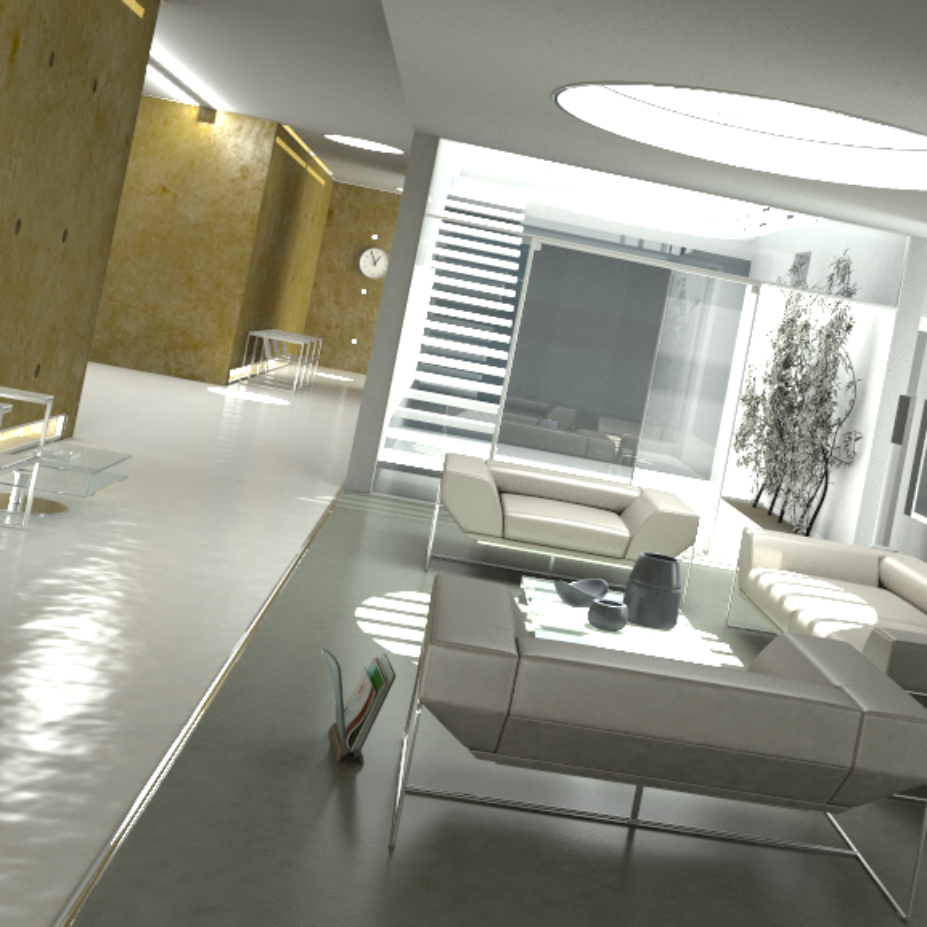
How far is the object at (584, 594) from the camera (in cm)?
667.9
